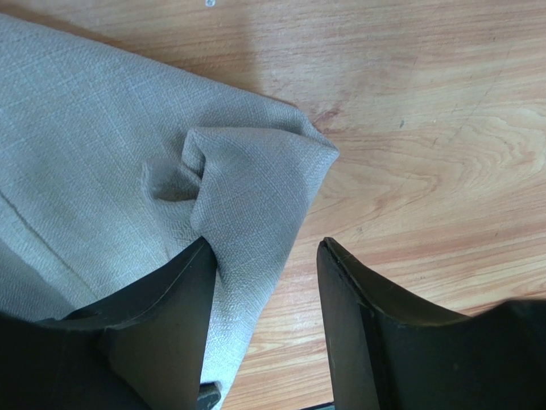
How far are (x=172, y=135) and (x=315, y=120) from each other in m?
0.057

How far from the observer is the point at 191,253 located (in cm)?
12.3

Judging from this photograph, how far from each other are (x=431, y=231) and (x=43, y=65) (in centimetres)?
18.5

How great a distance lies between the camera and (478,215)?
7.63 inches

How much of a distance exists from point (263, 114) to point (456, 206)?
0.377ft

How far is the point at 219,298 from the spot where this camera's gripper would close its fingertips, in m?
0.029

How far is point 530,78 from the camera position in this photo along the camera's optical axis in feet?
0.520

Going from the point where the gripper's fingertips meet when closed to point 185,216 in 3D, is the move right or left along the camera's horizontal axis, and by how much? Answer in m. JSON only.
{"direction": "left", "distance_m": 0.031}

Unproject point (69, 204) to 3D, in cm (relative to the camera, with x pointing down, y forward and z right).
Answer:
(0.0, 14.1, -7.9)

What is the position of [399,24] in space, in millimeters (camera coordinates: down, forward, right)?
(-67, 136, 47)

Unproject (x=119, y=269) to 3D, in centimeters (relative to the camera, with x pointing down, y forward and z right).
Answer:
(2.8, 16.0, -6.8)

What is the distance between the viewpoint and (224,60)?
0.130m

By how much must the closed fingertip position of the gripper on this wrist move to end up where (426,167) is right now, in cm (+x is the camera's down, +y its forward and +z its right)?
(-3.4, 2.2, 7.5)

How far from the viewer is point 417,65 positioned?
0.478ft

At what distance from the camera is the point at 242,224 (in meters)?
0.137

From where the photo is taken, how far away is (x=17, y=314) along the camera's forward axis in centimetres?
15.9

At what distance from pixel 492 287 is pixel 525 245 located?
3.3 centimetres

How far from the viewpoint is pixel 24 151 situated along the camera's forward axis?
4.99 inches

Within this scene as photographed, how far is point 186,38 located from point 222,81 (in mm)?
19

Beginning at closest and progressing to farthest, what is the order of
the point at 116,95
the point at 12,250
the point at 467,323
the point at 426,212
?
the point at 467,323
the point at 116,95
the point at 12,250
the point at 426,212

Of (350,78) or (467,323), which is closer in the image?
(467,323)

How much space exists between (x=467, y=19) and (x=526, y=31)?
2.8 cm

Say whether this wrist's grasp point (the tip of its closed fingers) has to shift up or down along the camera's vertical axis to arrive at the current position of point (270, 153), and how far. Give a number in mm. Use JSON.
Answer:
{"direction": "up", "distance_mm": 35}

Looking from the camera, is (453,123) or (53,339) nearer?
(53,339)

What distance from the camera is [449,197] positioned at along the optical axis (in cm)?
18.4

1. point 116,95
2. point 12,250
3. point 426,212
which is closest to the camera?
point 116,95

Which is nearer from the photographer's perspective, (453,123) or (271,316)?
(453,123)
